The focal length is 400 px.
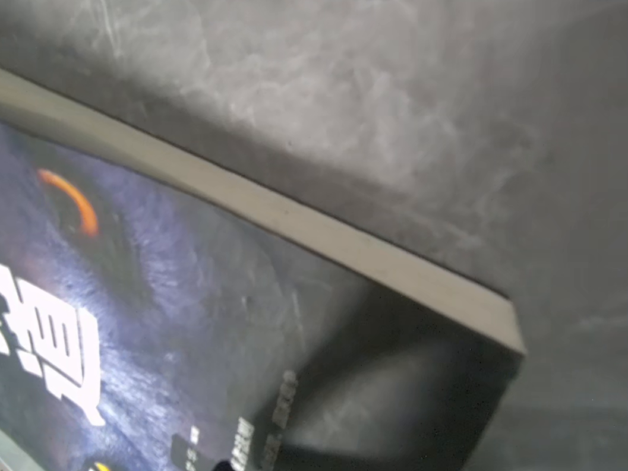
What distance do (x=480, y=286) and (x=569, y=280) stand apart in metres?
0.014

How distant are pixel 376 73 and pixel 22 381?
14.2 centimetres

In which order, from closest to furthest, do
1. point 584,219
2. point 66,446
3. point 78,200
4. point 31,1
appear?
point 584,219 → point 78,200 → point 31,1 → point 66,446

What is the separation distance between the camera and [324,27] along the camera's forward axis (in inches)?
2.87

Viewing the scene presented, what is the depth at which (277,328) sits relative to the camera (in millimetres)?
75

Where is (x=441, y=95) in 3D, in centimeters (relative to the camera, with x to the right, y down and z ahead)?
(2.1, -2.2, 6.7)

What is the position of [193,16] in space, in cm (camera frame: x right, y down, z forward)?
(-2.5, -4.2, 8.5)

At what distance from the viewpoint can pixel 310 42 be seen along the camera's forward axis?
0.245 ft

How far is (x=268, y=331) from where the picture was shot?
0.076m

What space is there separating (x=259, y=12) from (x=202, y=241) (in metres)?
0.042

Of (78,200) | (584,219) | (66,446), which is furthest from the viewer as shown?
(66,446)

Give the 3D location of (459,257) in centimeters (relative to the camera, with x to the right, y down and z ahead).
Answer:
(2.7, 0.4, 7.3)

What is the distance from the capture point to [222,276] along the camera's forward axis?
7.7 cm

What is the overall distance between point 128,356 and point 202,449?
2.8 centimetres

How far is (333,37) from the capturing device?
7.3 centimetres

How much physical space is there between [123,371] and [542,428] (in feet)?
0.316

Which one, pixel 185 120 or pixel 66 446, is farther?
pixel 66 446

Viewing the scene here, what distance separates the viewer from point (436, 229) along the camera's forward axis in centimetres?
7.3

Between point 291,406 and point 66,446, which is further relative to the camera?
point 66,446

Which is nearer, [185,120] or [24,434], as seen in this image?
[185,120]

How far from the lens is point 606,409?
0.222 ft

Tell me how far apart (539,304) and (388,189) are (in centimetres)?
3.3

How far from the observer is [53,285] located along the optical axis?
102 mm
